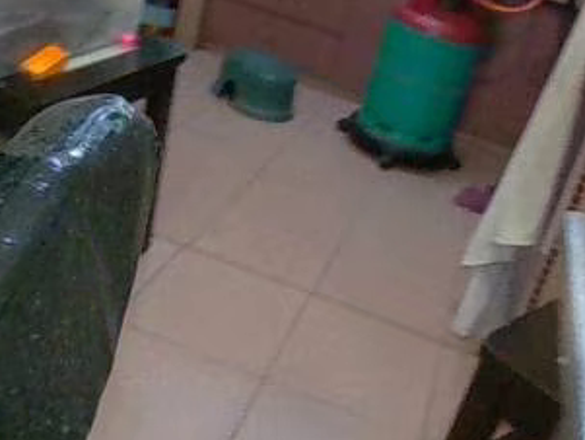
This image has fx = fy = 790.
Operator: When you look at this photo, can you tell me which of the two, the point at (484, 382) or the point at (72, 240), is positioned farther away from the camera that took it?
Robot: the point at (484, 382)
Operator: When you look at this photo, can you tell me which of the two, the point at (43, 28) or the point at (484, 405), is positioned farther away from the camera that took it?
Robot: the point at (43, 28)
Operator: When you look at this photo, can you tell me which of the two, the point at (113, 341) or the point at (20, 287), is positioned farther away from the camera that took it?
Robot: the point at (113, 341)
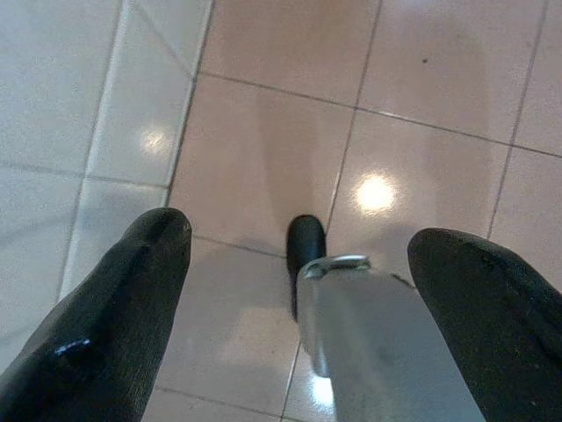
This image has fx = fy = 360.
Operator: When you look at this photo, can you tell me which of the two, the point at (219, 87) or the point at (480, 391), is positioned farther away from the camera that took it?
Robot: the point at (219, 87)
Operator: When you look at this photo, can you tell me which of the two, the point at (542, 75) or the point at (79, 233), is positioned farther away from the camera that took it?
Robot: the point at (542, 75)
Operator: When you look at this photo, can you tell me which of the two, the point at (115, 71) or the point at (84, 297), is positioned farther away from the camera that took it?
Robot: the point at (115, 71)
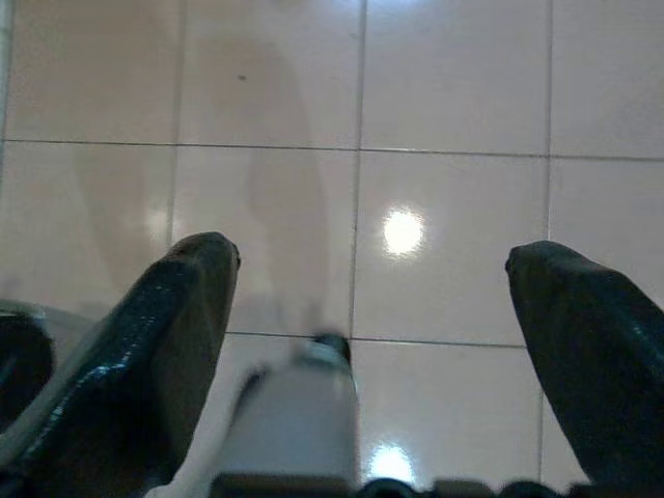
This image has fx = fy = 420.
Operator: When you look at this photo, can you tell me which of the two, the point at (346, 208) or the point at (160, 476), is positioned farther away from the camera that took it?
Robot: the point at (346, 208)
